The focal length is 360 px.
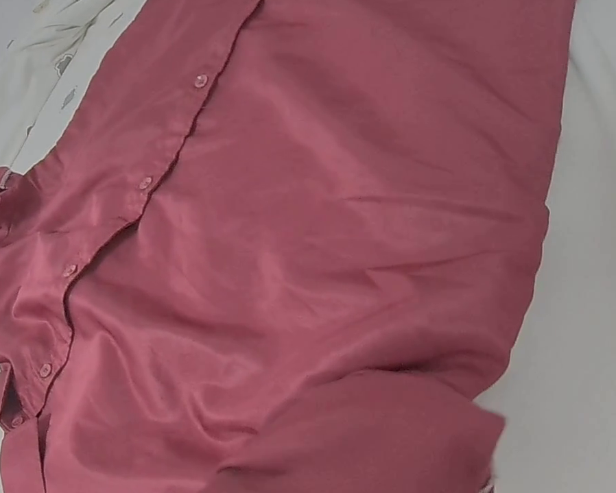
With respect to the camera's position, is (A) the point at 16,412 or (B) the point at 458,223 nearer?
(B) the point at 458,223

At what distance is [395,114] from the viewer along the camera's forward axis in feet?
0.61

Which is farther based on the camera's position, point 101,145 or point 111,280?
point 101,145

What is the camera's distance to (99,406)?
0.553ft

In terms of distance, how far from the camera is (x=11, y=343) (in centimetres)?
22.6

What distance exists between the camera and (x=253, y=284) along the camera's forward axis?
6.94 inches

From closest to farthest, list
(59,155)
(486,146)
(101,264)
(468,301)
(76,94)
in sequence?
(468,301), (486,146), (101,264), (59,155), (76,94)

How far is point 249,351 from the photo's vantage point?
0.16 m

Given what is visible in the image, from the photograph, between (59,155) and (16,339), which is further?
(59,155)

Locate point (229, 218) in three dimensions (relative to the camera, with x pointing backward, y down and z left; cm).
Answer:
(-20.6, -1.7, 4.4)

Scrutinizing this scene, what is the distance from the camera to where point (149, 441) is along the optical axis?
0.14 metres

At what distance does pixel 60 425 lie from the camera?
0.585 ft

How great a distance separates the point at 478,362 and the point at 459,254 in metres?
0.04

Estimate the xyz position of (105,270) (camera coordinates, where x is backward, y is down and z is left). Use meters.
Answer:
(-0.220, 0.011, 0.137)

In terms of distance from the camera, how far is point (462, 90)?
0.17 metres

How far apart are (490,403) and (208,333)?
5.11 inches

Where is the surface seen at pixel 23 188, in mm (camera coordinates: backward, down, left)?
(-332, -89, 310)

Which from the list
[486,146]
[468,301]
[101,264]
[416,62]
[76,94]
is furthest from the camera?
[76,94]

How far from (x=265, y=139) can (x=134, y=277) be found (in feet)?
0.39

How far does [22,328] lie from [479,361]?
1.125 feet

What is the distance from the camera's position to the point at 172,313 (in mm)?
184

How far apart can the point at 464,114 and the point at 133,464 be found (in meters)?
0.23
